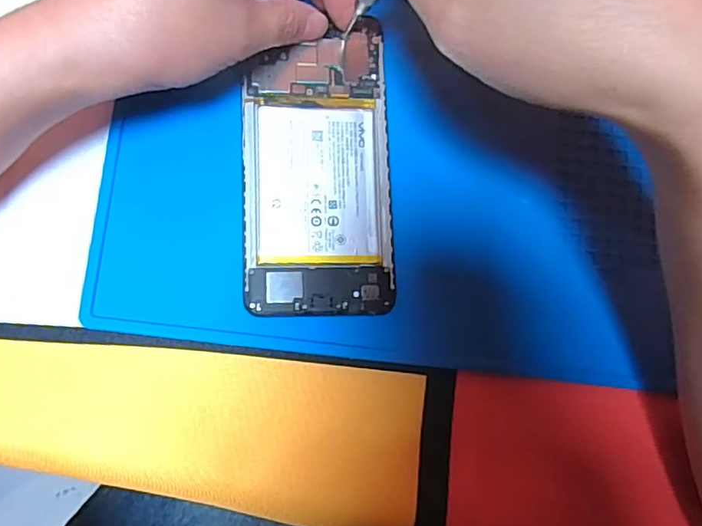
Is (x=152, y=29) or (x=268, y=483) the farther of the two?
(x=268, y=483)

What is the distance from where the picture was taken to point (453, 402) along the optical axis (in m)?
0.267

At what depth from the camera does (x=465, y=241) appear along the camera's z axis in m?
0.279

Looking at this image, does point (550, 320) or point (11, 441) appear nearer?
point (11, 441)

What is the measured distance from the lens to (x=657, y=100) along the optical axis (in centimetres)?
16.3

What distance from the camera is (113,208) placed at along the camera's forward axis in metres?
0.247

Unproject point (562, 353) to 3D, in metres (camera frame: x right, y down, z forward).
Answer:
(0.101, 0.044, 0.274)

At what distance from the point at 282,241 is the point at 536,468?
161mm

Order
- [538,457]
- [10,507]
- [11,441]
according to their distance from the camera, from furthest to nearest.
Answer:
[10,507]
[538,457]
[11,441]

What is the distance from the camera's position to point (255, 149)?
0.845 feet

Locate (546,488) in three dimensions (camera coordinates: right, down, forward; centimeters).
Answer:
(9.1, 10.7, 26.7)

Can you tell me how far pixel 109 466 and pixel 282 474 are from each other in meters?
0.078

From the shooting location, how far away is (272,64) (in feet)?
0.871

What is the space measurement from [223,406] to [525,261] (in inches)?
6.39

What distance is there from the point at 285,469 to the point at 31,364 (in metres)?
0.126

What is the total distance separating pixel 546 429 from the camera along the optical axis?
0.270 meters

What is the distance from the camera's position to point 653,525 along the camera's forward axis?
0.277m

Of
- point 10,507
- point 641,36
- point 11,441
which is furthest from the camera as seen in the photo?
point 10,507

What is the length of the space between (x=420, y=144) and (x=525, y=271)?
0.081 metres

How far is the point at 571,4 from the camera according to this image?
159 mm

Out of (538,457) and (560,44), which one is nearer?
(560,44)

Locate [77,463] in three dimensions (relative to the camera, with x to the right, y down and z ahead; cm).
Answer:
(-12.3, 9.0, 23.3)

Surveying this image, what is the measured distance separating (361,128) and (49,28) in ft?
0.462
